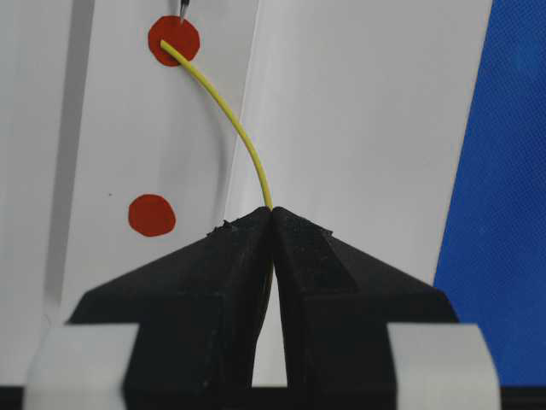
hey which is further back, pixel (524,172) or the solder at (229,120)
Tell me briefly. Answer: It would be pixel (524,172).
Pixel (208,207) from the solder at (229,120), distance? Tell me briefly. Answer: Roughly 3.3 cm.
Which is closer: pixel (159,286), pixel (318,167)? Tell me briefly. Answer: Pixel (159,286), by the look of it.
